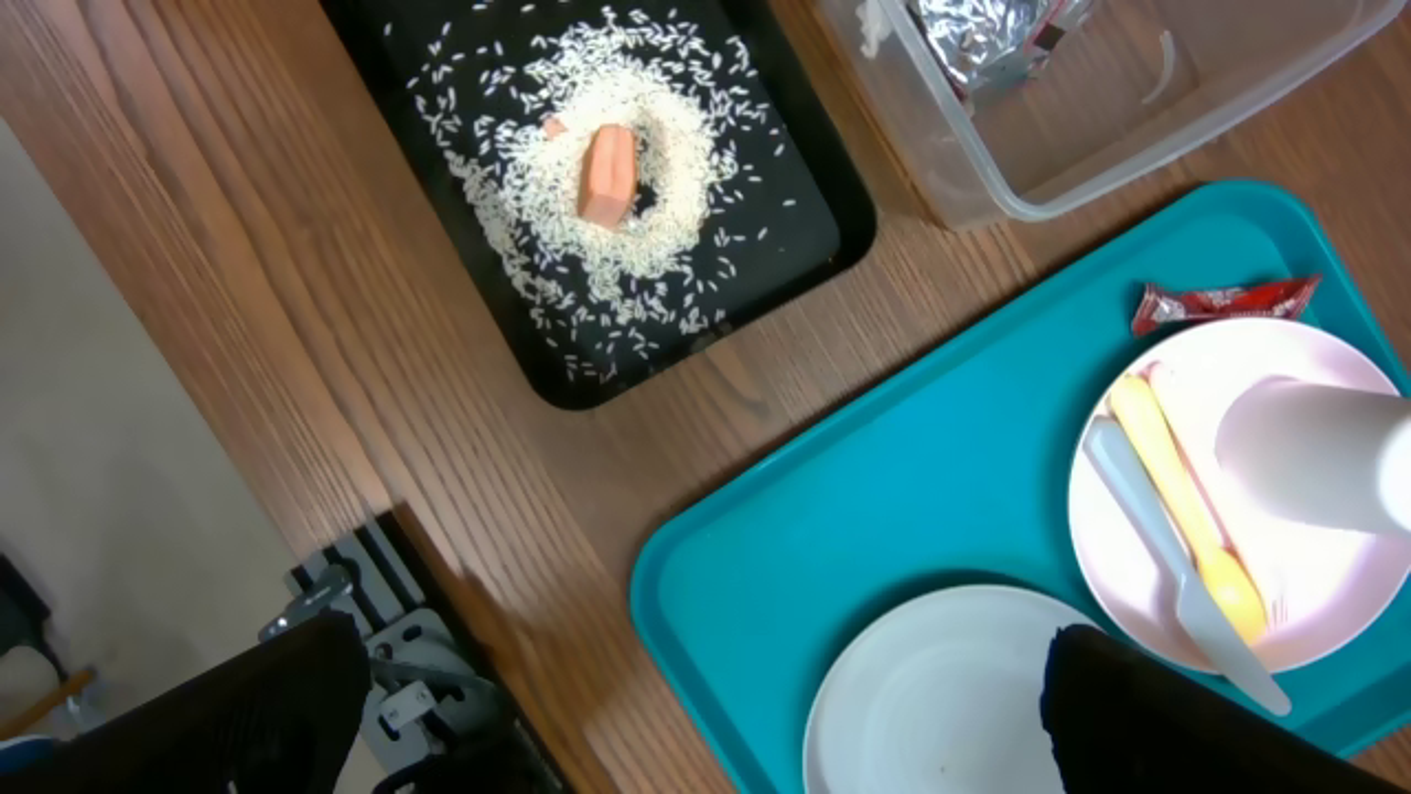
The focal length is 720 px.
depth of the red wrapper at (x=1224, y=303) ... 37.2cm
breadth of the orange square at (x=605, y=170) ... 2.5cm
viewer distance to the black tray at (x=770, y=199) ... 37.6cm
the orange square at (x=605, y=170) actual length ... 4.9cm
